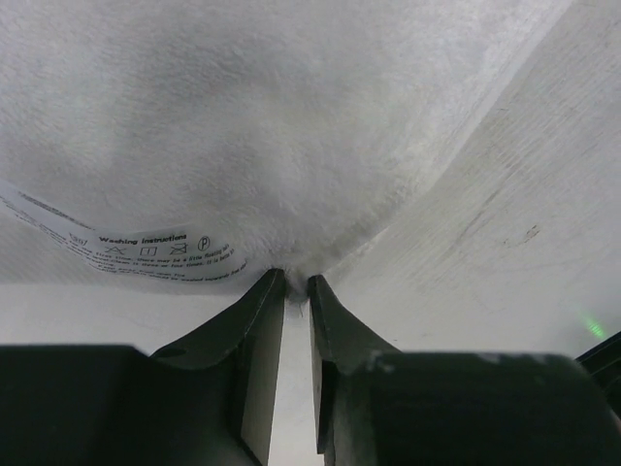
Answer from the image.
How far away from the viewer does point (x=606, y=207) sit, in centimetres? 16.8 centimetres
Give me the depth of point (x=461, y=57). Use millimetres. 116 millimetres
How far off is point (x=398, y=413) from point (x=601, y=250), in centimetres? 20.8 centimetres
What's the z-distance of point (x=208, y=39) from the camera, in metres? 0.101 metres
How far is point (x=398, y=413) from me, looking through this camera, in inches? 1.2 inches
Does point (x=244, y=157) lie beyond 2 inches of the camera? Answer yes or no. yes
